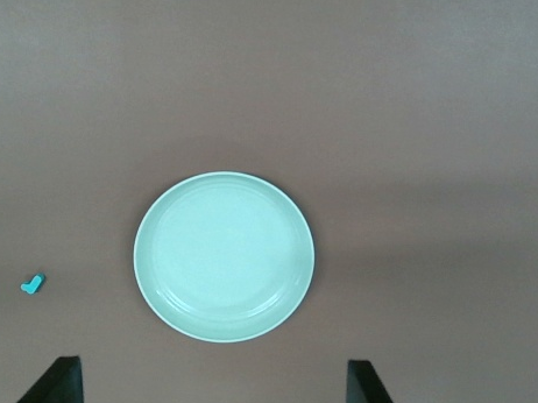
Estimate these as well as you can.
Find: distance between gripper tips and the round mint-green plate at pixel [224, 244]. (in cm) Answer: 34.7
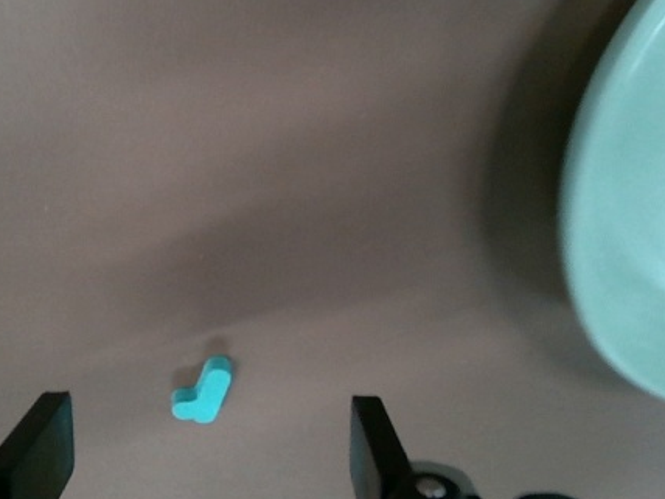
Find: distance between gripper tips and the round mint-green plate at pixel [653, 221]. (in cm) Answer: 15.8
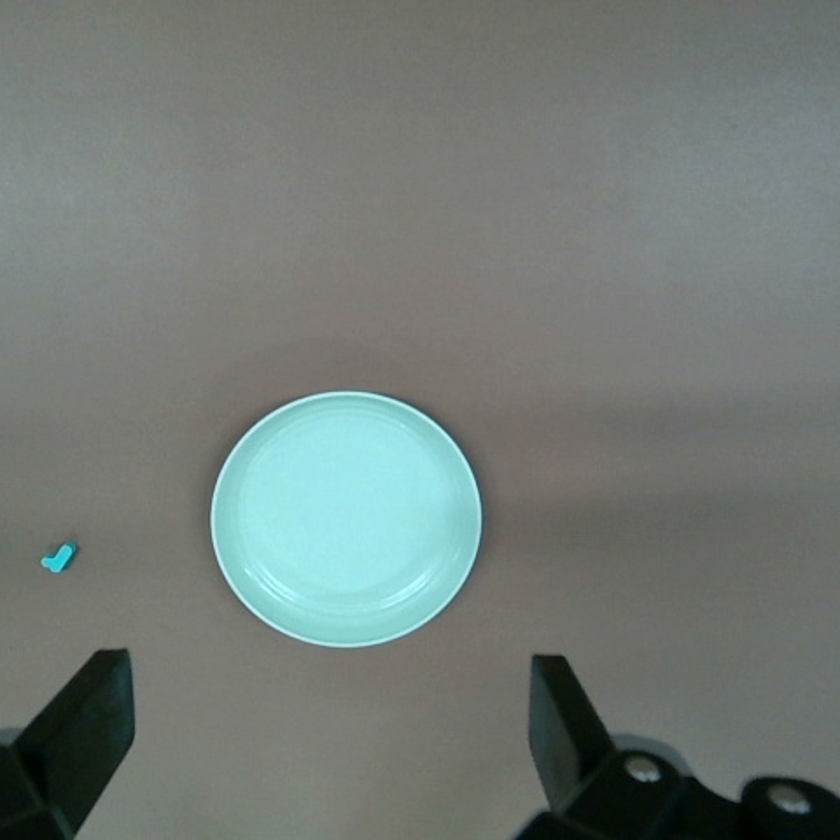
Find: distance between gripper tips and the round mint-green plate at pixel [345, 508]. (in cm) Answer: 35.1
